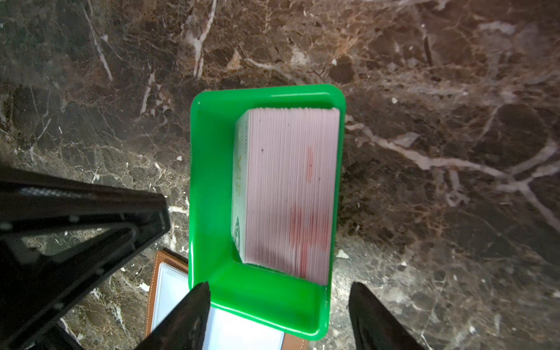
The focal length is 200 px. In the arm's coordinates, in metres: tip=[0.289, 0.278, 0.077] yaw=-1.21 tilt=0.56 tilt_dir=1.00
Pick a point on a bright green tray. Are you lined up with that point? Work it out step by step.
Bright green tray: at (286, 303)
Going straight down, the gripper lands at: (285, 278)
Offset right in the image ≈ -0.005 m
Offset up in the image ≈ -0.025 m
Image right, in the arm's axes = (cos(yaw), sin(yaw)) = (cos(-1.21), sin(-1.21)) = (0.353, -0.936)
Image up, in the arm's axes = (-sin(yaw), cos(yaw)) = (0.936, 0.353)
Move = offset right · image right + offset up · image up = -0.005 · (0.353, -0.936) + (-0.025) · (0.936, 0.353) = (-0.025, -0.004) m
New position = tip + move = (0.289, 0.278) + (-0.025, -0.004) = (0.264, 0.274) m
Distance to move = √((-0.025)² + (-0.004)²) = 0.025 m
Lined up (within 0.02 m)? 0.025 ≥ 0.02, so no
